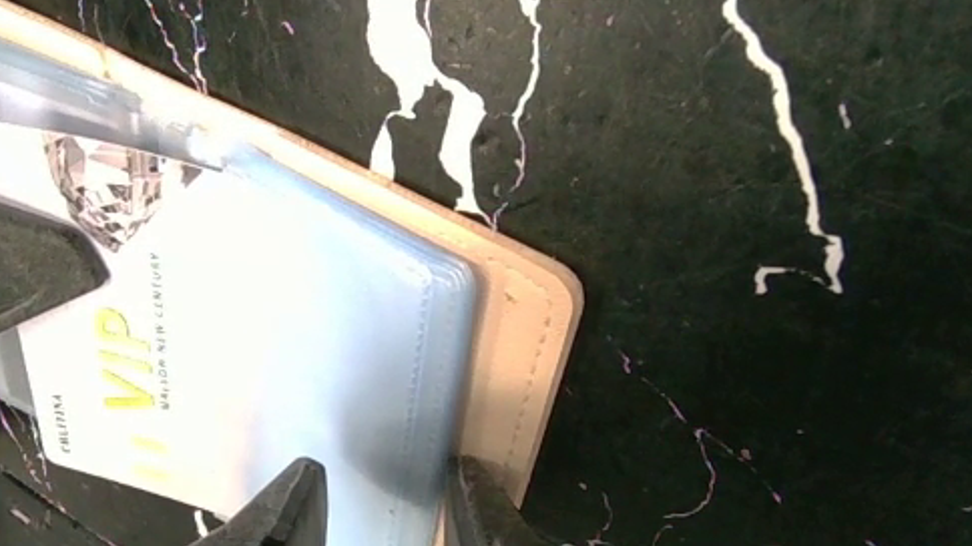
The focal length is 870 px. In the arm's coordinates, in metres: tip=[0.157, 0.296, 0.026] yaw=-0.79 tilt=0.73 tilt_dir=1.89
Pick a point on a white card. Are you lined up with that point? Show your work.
White card: at (155, 366)
Where the gripper would land if lowered vertically: (396, 464)
Gap right in the picture ≈ -0.059 m
Gap up in the picture ≈ 0.000 m
Picture right, in the arm's axes = (cos(yaw), sin(yaw)) = (cos(-0.79), sin(-0.79)) = (0.704, -0.710)
Picture up, in the arm's axes = (-sin(yaw), cos(yaw)) = (0.710, 0.704)
Move = gap right * picture right + gap up * picture up = -0.059 * (0.704, -0.710) + 0.000 * (0.710, 0.704) = (-0.042, 0.042) m
Target = tip + move = (0.157, 0.296) + (-0.042, 0.042) = (0.115, 0.338) m
Distance to move = sqrt((-0.042)^2 + 0.042^2) = 0.059 m
Lined up (within 0.02 m)? 0.059 >= 0.02, so no
